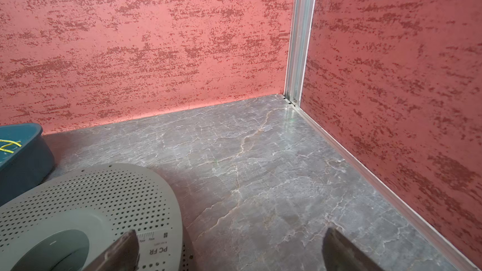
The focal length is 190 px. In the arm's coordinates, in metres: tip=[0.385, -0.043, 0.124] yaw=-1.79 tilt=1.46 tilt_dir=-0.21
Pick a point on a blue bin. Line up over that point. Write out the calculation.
Blue bin: at (22, 168)
Spot straight below the gripper: below the image
Offset right in the image ≈ -0.289 m
Offset up in the image ≈ 0.148 m
Image right, in the arm's axes = (cos(yaw), sin(yaw)) = (cos(-1.79), sin(-1.79)) = (-0.217, -0.976)
Image up, in the arm's axes = (-sin(yaw), cos(yaw)) = (0.976, -0.217)
Move = offset right × image right + offset up × image up = -0.289 × (-0.217, -0.976) + 0.148 × (0.976, -0.217) = (0.207, 0.250) m
Goal = tip + move = (0.385, -0.043) + (0.207, 0.250) = (0.592, 0.207) m
Length of the move = √(0.207² + 0.250²) = 0.325 m
Already lined up (within 0.02 m)? 0.325 ≥ 0.02, so no
